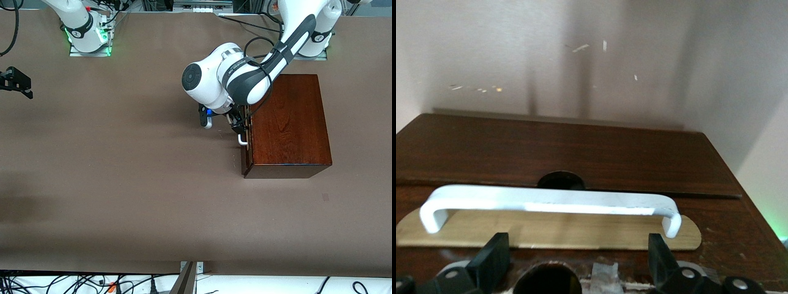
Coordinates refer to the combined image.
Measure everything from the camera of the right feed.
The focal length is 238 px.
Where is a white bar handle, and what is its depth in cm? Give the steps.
Pixel: (550, 201)
Edge pixels: (420, 209), (679, 213)
Span in the image = sqrt((679 - 420)^2 + (213 - 209)^2) = 259 px
True span: about 16.0 cm
Distance = focal length * true span / span in the image = 238 * 16.0 / 259 = 14.7 cm
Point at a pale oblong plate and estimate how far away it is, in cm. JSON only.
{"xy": [550, 231], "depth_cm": 16.2}
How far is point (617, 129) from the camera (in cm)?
28.0
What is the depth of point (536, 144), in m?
0.238
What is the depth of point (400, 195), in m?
0.179
